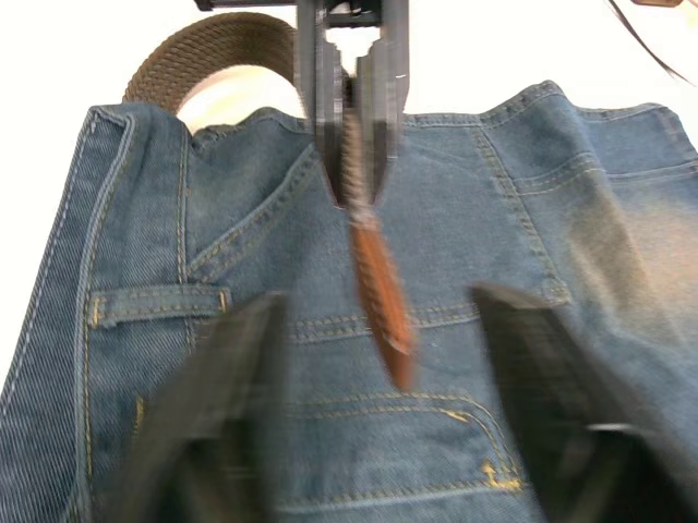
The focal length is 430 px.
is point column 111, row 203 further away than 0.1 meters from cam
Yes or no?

Yes

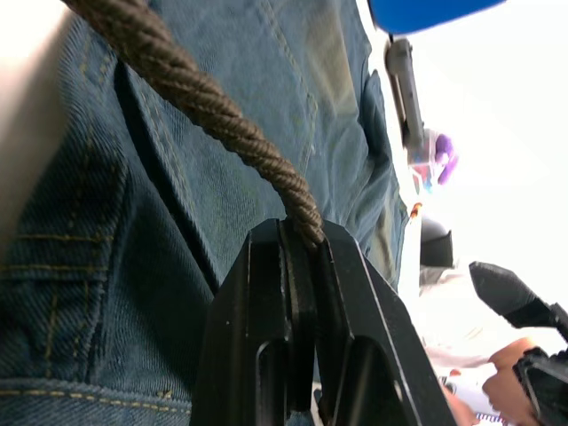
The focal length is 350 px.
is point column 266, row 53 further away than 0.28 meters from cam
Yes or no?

No

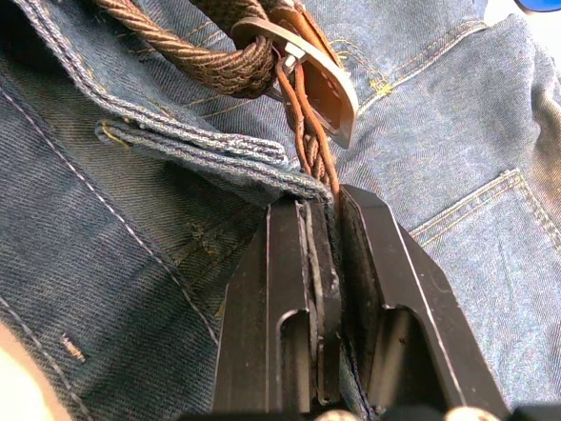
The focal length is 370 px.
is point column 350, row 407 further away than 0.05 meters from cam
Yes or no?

Yes

